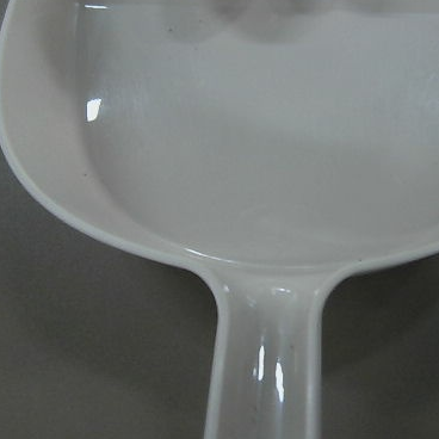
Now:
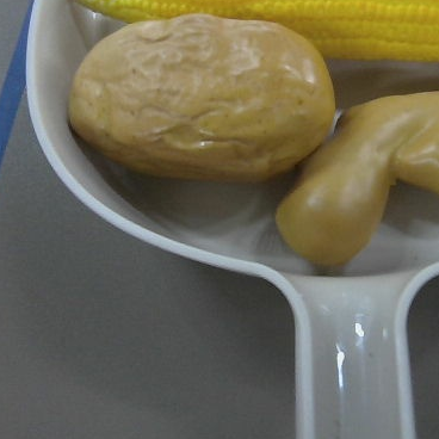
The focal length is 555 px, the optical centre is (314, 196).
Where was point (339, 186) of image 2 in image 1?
moved
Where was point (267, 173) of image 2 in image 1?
moved
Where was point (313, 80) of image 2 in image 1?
moved
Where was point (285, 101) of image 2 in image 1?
moved
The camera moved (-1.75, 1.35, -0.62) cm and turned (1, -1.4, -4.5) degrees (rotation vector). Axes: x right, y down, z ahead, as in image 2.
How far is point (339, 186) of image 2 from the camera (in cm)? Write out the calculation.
Same point in image 1: it moved, so can't triangulate
Depth ~ 18.5 cm
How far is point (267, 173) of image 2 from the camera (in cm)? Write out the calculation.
Same point in image 1: it moved, so can't triangulate
Depth ~ 18.8 cm
